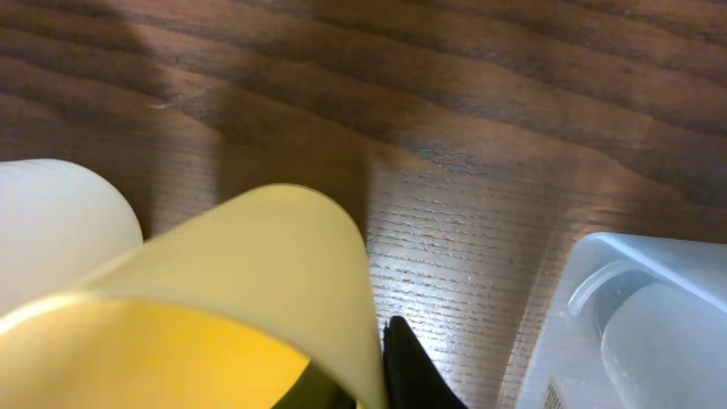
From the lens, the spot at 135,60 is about 12.2 centimetres away.
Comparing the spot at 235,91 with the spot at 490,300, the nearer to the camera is the spot at 235,91.
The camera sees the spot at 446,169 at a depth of 12.9 centimetres.
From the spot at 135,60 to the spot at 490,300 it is 15.4 centimetres.
